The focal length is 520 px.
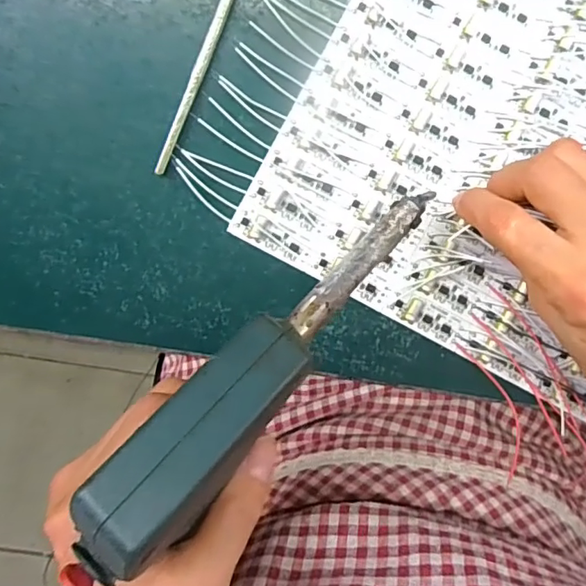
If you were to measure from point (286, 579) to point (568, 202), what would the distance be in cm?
20.9

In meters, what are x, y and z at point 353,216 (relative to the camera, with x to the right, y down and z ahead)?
(0.033, -0.042, 0.270)

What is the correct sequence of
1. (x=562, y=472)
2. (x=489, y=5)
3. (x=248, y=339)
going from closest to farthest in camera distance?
1. (x=248, y=339)
2. (x=489, y=5)
3. (x=562, y=472)

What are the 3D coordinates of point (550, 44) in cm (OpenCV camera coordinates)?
(13.3, -12.8, 23.7)

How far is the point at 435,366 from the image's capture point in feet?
0.951

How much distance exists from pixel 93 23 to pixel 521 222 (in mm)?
227

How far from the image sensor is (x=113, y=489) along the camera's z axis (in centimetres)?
17.5

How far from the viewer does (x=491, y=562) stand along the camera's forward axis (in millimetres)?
250

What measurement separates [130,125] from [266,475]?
179 millimetres

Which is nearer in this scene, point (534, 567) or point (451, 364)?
point (534, 567)

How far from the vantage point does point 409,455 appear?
353 mm

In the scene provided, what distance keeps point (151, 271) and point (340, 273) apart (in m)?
0.123

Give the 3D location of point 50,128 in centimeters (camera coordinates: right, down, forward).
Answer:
(-12.2, -8.7, 27.3)

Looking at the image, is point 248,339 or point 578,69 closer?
point 248,339

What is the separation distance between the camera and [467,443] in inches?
13.91

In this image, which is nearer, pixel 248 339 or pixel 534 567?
pixel 248 339

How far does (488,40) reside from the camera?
0.789 feet

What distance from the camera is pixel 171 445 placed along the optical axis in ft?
0.591

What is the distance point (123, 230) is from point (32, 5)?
0.394 ft

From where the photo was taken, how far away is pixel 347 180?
0.266 meters

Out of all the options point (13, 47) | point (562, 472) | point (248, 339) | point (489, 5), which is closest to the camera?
point (248, 339)

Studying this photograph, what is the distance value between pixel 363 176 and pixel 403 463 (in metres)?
0.190

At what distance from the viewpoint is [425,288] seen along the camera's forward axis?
27.3 cm
